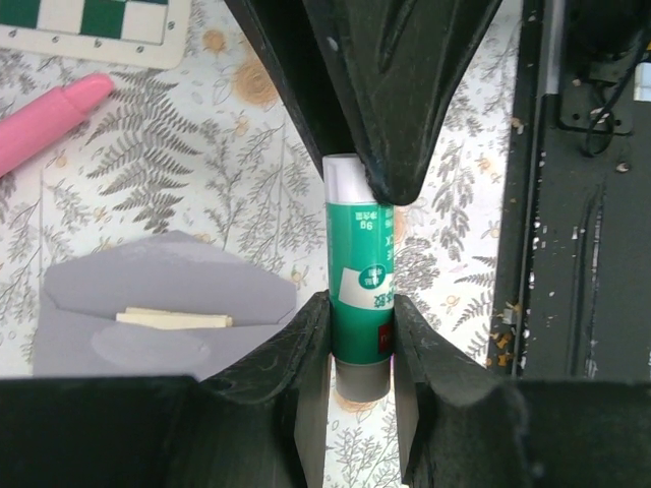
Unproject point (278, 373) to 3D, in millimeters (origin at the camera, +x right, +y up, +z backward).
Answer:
(-8, -24, -81)

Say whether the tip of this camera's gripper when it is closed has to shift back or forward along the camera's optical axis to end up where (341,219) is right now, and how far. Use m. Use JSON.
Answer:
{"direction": "back", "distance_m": 0.030}

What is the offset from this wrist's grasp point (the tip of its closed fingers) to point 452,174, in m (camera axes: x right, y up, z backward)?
(0.103, 0.084, -0.243)

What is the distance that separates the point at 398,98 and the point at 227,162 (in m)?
0.318

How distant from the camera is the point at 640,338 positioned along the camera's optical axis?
370 millimetres

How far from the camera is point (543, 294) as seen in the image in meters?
0.380

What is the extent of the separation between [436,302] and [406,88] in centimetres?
30.5

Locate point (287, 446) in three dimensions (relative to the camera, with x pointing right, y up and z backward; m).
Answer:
(-0.005, -0.028, -0.061)

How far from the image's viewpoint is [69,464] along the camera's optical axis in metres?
0.032

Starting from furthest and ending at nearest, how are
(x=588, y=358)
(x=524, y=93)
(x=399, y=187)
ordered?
(x=524, y=93) > (x=588, y=358) > (x=399, y=187)

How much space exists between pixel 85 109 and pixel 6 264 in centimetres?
15.3

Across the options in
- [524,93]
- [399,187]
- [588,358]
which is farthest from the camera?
[524,93]

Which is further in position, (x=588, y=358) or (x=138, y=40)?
(x=138, y=40)

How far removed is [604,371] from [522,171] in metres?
0.198

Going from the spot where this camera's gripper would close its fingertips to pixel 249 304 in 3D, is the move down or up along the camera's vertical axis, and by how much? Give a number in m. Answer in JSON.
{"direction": "down", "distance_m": 0.033}

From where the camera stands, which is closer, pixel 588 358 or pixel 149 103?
pixel 588 358

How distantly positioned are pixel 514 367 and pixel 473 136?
0.216 meters

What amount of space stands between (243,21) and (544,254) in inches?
13.97

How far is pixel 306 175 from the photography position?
1.307 ft

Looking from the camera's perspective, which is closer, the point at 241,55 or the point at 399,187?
the point at 399,187

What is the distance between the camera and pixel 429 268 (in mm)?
388

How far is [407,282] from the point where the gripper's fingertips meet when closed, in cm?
24.8

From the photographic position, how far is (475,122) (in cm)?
39.4

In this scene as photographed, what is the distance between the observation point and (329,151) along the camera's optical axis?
11.9 cm

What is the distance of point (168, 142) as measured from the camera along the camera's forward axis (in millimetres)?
407

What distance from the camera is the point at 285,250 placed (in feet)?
1.297

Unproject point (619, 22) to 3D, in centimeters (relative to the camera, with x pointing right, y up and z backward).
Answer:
(24.4, 18.4, -33.8)
